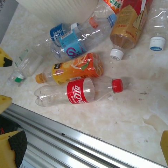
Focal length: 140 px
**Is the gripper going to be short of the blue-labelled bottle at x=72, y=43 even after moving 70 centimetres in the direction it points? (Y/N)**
N.

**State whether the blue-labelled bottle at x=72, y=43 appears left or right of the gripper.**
Left.

